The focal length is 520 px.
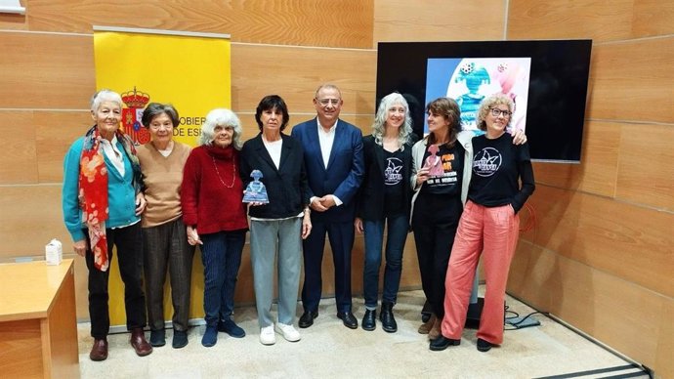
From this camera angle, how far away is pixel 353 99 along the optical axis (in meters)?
4.08

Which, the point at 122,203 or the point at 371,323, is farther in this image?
the point at 371,323

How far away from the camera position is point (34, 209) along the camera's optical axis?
3.50 m

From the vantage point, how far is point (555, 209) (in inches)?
152

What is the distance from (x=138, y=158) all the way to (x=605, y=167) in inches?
117

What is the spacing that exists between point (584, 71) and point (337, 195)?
1814mm

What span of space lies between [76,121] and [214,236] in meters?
1.26

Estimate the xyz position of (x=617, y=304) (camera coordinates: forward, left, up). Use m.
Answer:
(3.36, -1.82, -0.74)

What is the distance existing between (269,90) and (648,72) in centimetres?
249

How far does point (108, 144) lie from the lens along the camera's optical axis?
2.96 meters

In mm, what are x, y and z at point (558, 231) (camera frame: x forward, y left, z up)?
(3842, -1638, -307)

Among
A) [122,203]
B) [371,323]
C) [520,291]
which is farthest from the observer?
[520,291]

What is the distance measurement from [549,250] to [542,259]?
110mm

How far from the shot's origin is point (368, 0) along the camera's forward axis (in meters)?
4.00

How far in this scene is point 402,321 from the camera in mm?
3775

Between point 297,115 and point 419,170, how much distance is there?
43.6 inches

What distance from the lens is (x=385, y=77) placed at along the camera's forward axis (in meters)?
3.80

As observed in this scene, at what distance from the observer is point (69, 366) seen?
248 cm

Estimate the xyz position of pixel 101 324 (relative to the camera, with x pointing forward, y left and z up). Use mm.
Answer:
(3168, 1440, -826)

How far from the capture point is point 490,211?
10.3 feet

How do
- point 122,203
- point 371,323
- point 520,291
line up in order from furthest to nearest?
point 520,291
point 371,323
point 122,203

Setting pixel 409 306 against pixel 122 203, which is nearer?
pixel 122 203
